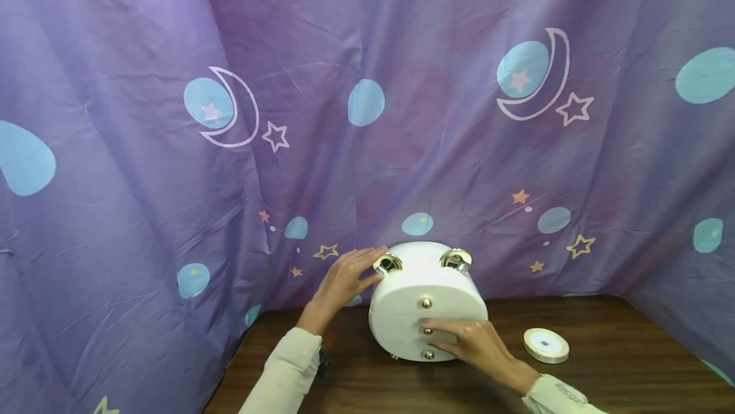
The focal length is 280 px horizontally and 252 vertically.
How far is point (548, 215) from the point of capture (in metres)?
0.629

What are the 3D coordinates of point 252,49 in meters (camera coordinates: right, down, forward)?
(-0.189, -0.315, 0.502)

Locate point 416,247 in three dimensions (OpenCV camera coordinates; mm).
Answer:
(140, 102, 670)

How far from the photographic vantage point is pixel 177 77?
1.500 feet

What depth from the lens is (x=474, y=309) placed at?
53.1cm

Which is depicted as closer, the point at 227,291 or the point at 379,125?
the point at 379,125

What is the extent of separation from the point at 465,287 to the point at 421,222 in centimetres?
17.9

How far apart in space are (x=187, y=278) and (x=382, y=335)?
40.8 centimetres

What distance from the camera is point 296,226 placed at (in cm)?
68.1

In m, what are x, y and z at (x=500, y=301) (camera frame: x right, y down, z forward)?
(0.413, 0.300, 0.817)

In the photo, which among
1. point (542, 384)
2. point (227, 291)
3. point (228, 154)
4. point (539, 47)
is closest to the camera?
point (542, 384)

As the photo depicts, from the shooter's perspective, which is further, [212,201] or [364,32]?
[212,201]

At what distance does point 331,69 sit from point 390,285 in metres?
0.464

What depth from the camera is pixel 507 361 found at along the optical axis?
44.8cm

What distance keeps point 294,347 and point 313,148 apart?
0.397 m

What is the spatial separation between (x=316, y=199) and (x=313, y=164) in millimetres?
94

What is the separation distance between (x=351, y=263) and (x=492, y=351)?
0.284 metres

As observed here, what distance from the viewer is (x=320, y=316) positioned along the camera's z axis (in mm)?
486

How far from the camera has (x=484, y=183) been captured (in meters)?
0.593

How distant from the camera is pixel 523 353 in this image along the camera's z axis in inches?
24.39

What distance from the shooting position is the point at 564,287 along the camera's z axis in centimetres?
72.5

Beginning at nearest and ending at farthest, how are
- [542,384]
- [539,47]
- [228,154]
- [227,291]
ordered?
[542,384], [539,47], [228,154], [227,291]

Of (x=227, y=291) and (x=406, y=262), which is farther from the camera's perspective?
(x=227, y=291)
